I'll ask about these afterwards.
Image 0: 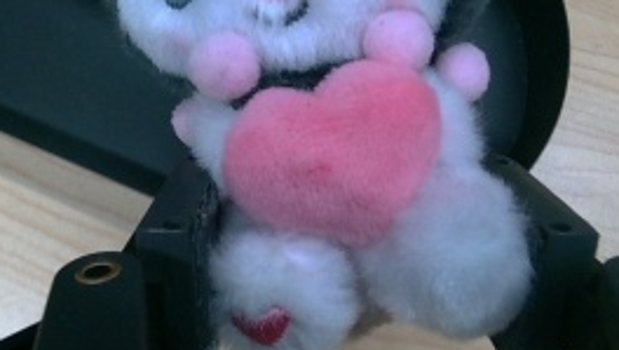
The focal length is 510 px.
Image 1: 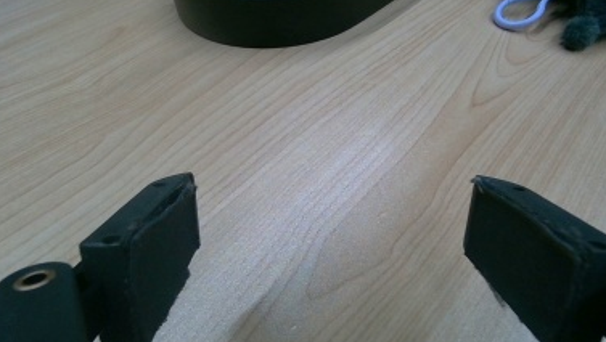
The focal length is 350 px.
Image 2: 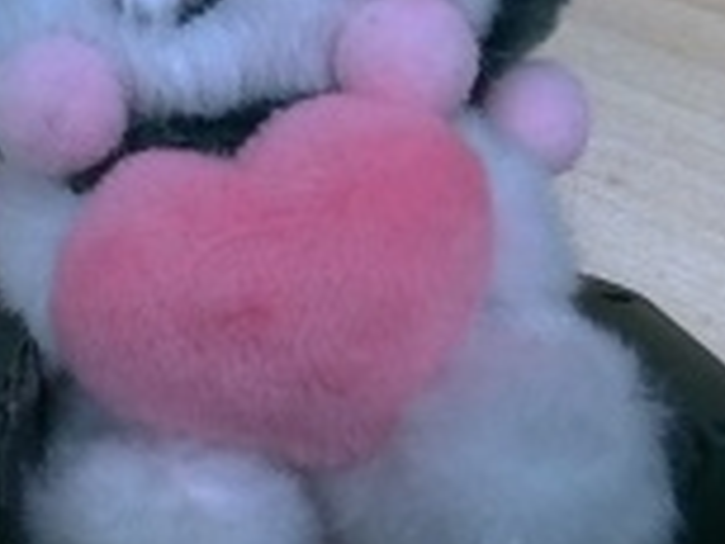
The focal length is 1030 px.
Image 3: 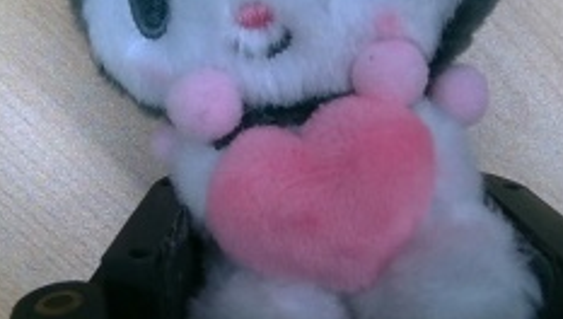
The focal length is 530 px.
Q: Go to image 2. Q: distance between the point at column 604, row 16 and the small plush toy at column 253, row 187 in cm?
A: Best guess: 12.9 cm.
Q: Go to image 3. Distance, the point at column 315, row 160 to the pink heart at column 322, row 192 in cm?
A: Somewhere around 0.4 cm.
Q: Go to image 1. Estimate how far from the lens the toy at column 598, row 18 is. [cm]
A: The camera is 20.3 cm from the toy at column 598, row 18.
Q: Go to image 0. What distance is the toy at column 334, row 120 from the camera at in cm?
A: Somewhere near 7.1 cm.
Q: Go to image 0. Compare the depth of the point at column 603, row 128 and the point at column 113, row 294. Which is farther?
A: The point at column 603, row 128 is farther.
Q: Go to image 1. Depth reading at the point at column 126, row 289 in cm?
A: It's about 6.4 cm away.
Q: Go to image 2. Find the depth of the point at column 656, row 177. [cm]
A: Approximately 18.1 cm.
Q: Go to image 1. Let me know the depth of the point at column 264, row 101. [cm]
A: Looks like 18.6 cm.
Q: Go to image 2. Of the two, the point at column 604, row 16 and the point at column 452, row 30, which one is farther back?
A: The point at column 604, row 16 is farther.
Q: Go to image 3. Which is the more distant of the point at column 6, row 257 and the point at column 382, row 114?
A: The farther one is the point at column 6, row 257.
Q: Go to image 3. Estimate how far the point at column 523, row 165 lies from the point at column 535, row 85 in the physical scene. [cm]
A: Close to 1.8 cm.
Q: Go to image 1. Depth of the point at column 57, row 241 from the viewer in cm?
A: 13.7 cm from the camera.
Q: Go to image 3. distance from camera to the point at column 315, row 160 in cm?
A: Roughly 6.0 cm from the viewpoint.
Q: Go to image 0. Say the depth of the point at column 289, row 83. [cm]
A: It's roughly 8.2 cm from the lens.
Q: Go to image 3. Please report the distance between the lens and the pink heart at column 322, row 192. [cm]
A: 6.0 cm.
